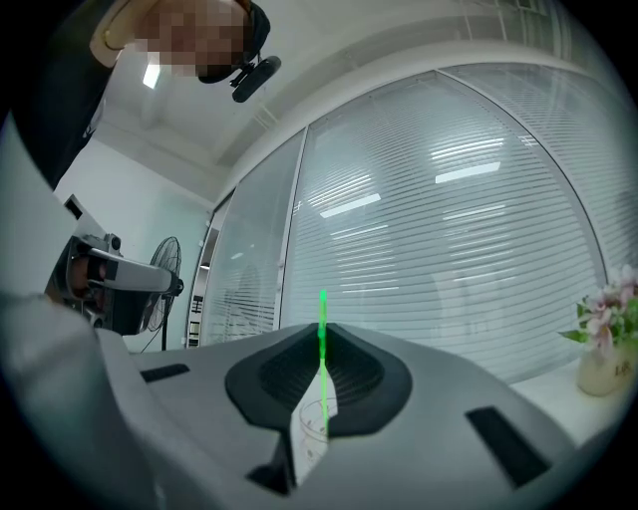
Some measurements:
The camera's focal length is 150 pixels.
How far does the camera sit from pixel (416,182) (centimeters)? 41.0 cm
Work out how far pixel (392,169) is from the camera's viewpoint. (in centimeters) 47.5 cm
the depth at pixel (243,193) (centimeters)? 125.9 cm
I'd like to know the distance between pixel (416,182) and pixel (243,193). (in centimeters) 136.8 cm
i need the depth for pixel (349,135)
(in centimeters) 68.4 cm
